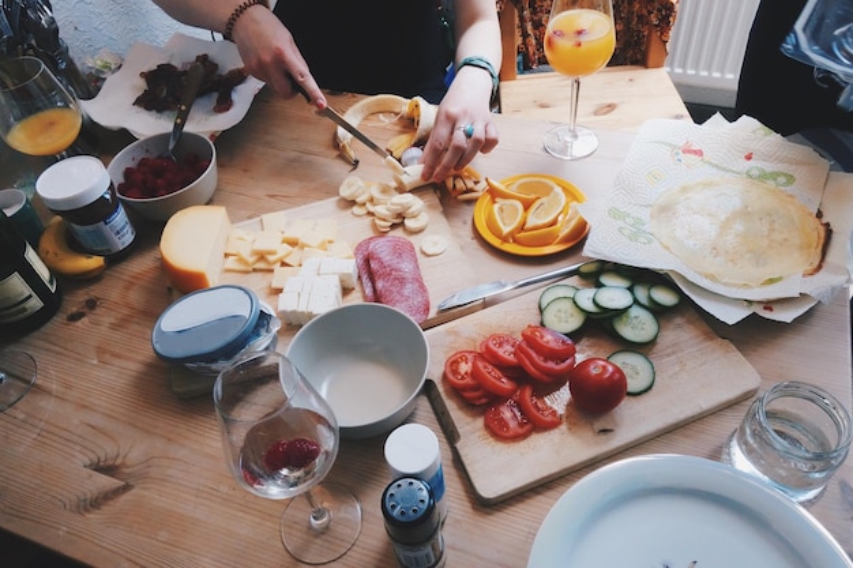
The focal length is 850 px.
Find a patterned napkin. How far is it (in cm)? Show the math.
Pixel: (698, 164)
Edge pixels: (616, 177), (845, 256)
Apparent span = sqrt((845 - 616)^2 + (256 - 177)^2) = 242 px
Actual span ≈ 28.3 cm
Depth = focal length * actual span / apparent span = 850 * 28.3 / 242 = 99.4 cm
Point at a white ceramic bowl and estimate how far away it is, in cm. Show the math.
Pixel: (364, 365)
Edge pixels: (316, 318), (410, 413)
Apparent span = sqrt((410 - 316)^2 + (413 - 318)^2) = 134 px
Actual span ≈ 13.6 cm
Depth = focal length * actual span / apparent span = 850 * 13.6 / 134 = 86.3 cm
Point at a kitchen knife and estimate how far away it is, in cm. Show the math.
Pixel: (502, 288)
Edge pixels: (439, 304), (582, 263)
Apparent span = sqrt((582 - 439)^2 + (304 - 263)^2) = 149 px
Actual span ≈ 16.2 cm
Depth = focal length * actual span / apparent span = 850 * 16.2 / 149 = 92.4 cm
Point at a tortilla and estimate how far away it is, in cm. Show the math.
Pixel: (739, 230)
Edge pixels: (650, 214), (823, 247)
Apparent span = sqrt((823 - 650)^2 + (247 - 214)^2) = 176 px
Actual span ≈ 19.5 cm
Depth = focal length * actual span / apparent span = 850 * 19.5 / 176 = 94.2 cm
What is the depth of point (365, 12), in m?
1.270
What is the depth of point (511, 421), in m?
0.797
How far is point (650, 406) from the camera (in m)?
0.807
